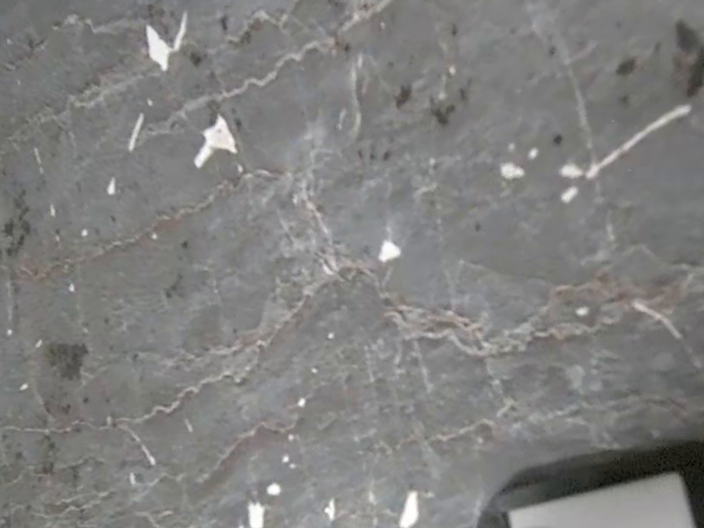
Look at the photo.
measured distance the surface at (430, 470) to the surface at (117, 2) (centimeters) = 12
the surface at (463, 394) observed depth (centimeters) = 12
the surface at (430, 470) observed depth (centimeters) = 12
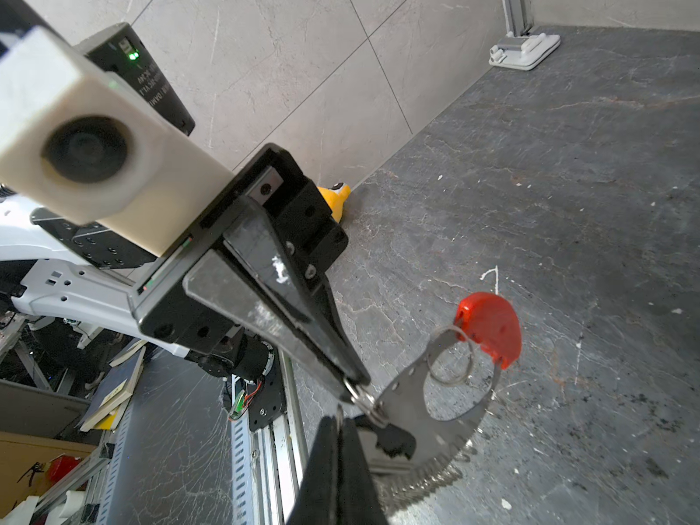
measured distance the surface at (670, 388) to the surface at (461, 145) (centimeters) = 41
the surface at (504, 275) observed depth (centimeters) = 37
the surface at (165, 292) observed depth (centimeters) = 12
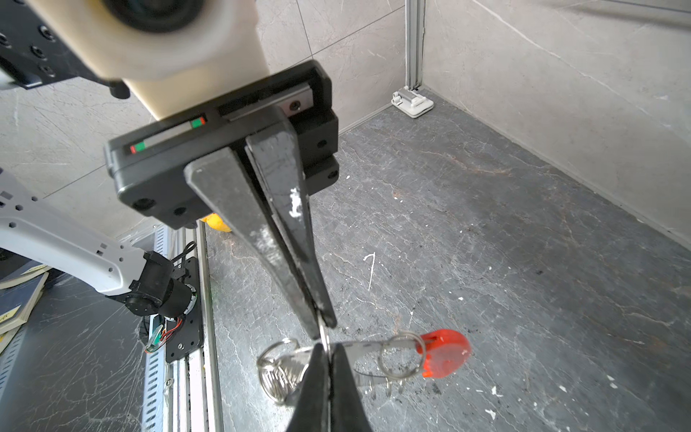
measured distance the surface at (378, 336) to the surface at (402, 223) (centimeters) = 20
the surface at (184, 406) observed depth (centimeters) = 40
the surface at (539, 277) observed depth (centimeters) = 36
